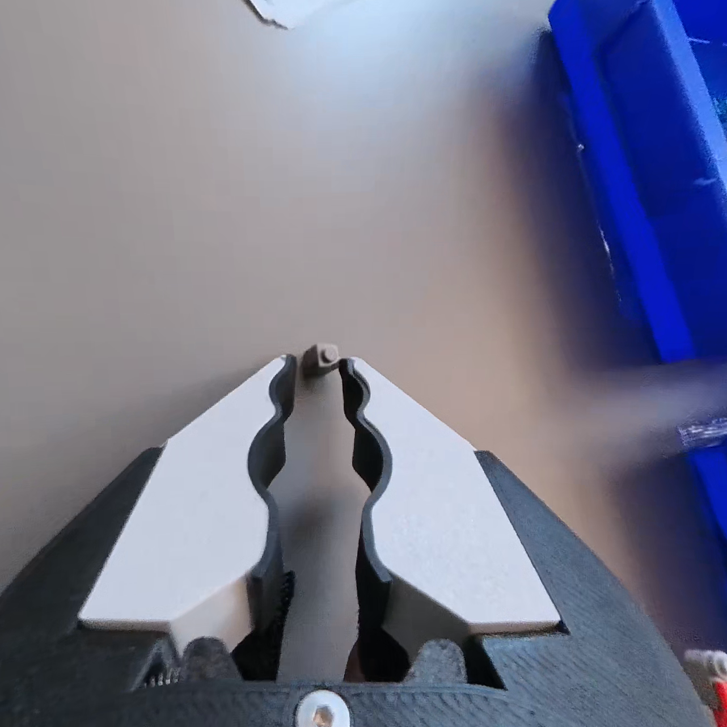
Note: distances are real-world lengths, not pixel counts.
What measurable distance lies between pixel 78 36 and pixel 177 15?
38mm

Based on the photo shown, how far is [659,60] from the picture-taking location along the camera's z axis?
19.6cm

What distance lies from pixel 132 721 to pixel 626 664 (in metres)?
0.062

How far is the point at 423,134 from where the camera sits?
8.30 inches

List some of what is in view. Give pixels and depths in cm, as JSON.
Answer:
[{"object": "small grey one-stud brick", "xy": [320, 359], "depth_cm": 15.1}, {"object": "table", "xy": [74, 215], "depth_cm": 14.3}]

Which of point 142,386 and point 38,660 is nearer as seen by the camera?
point 38,660

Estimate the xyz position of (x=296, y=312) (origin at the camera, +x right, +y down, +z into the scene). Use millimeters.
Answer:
(-25, -17, 163)

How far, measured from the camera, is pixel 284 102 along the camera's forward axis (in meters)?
0.188

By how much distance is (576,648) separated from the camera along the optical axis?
2.42 inches

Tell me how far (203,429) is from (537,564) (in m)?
0.070

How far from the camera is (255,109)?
18.2cm

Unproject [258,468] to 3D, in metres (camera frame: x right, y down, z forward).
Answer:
(-0.023, 0.023, 0.095)

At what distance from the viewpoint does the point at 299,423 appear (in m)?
0.151

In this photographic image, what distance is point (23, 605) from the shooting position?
0.058 metres

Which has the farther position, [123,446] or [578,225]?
[578,225]

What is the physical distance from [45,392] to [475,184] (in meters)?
0.187

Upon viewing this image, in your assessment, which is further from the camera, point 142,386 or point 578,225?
point 578,225

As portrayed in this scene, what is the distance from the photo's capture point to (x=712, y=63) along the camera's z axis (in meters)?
0.308
